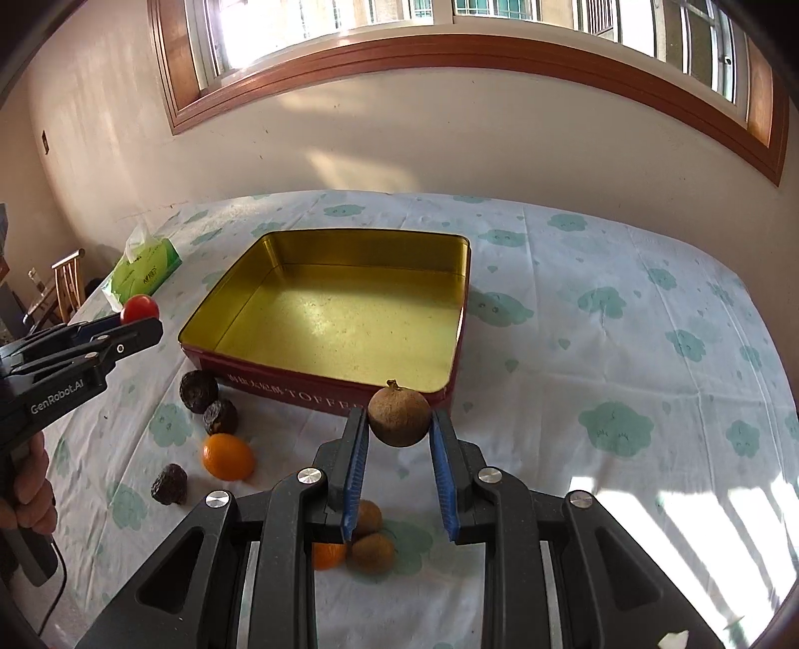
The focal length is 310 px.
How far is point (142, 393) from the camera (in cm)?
24.6
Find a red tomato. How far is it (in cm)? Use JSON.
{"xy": [140, 307], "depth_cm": 14.6}
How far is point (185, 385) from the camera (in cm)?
21.7
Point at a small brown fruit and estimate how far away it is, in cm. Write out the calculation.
Pixel: (398, 411)
Edges: (369, 401), (427, 431)
Apparent size = √((427 - 369)² + (431 - 401)²) = 65 px
Real size ≈ 2.5 cm
Depth = focal length · real size / apparent size = 310 · 2.5 / 65 = 11.9 cm
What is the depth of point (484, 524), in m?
0.064
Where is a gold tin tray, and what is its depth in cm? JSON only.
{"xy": [317, 316], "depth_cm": 29.2}
